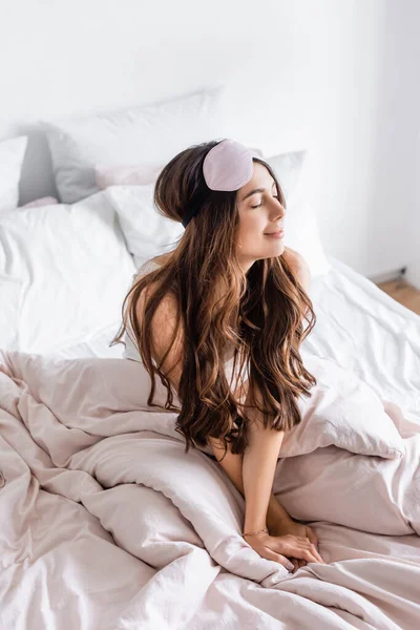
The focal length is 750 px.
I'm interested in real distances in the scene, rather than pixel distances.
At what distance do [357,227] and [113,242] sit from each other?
1.18 metres

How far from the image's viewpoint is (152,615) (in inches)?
43.7

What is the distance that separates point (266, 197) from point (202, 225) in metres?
0.13

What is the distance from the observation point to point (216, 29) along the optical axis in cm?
231

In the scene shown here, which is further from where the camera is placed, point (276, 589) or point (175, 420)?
point (175, 420)

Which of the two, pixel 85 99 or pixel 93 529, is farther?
pixel 85 99

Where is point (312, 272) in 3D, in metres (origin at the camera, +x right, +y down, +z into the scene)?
(0.31, -0.13, 2.29)

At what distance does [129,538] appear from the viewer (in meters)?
1.28

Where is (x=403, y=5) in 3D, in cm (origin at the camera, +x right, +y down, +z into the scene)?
(66, -105, 253)

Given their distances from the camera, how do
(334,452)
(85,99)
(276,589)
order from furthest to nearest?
(85,99), (334,452), (276,589)

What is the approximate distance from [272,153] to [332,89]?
30cm

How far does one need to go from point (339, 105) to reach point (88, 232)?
1.10m

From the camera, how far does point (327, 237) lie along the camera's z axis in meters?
2.85

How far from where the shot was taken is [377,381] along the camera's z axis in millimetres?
1871

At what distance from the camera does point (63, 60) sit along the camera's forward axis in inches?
83.8

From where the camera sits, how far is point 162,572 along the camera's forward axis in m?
1.18

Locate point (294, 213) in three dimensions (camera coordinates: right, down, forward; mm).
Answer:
(253, -303, 2230)

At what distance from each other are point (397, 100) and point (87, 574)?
208 cm

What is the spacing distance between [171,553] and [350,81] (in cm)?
189

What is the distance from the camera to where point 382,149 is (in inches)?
109

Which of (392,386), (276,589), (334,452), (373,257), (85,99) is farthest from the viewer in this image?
(373,257)

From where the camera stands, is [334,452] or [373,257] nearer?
[334,452]

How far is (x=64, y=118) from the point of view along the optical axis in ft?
7.22
